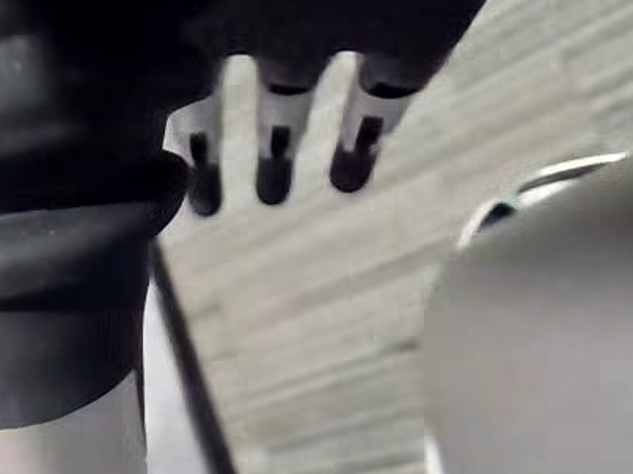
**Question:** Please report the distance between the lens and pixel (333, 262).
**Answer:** 22.6in

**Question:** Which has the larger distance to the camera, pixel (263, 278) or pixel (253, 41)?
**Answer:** pixel (263, 278)

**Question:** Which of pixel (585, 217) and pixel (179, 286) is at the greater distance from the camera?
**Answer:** pixel (179, 286)

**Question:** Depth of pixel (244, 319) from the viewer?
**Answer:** 23.9in

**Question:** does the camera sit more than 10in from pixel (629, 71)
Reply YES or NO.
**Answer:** YES

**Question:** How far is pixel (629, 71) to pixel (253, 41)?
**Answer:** 21.2in

